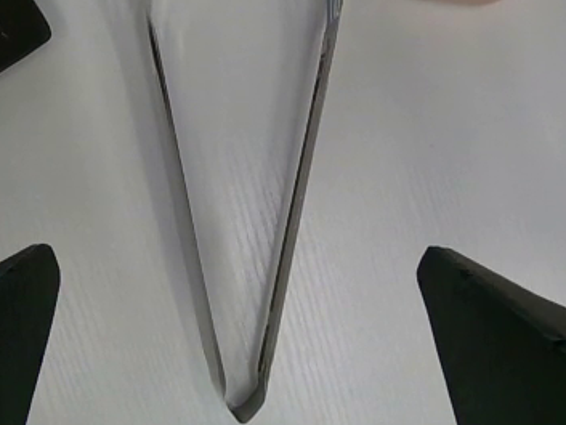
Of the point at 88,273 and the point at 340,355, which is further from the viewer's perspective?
the point at 340,355

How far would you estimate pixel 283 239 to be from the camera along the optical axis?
0.353 meters

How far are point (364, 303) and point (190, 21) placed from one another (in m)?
0.188

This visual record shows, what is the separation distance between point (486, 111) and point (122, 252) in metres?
0.227

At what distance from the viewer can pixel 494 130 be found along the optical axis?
0.377 meters

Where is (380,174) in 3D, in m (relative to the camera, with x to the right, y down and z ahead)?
(0.056, -0.022, 0.364)

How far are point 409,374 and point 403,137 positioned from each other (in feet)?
0.451

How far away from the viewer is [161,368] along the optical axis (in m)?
0.341

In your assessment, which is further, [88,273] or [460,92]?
[460,92]

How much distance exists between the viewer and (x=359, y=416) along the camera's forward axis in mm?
364

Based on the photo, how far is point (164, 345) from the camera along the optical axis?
342mm

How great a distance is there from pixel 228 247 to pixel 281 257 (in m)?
0.030

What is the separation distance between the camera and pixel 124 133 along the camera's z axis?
33.6cm

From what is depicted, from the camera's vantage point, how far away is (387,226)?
36.5cm

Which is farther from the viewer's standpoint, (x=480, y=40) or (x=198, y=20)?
(x=480, y=40)

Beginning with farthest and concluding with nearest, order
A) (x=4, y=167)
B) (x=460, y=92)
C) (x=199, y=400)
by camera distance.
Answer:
1. (x=460, y=92)
2. (x=199, y=400)
3. (x=4, y=167)

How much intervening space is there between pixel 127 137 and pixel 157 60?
1.78 inches

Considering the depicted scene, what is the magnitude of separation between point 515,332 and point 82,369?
27.9 centimetres

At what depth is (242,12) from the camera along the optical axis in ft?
1.140

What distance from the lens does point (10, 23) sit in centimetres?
30.5

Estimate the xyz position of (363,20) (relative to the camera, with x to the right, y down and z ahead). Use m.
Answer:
(0.046, -0.112, 0.361)

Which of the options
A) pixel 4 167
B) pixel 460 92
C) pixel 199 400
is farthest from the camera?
pixel 460 92

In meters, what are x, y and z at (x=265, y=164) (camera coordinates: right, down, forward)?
(-0.010, -0.027, 0.351)
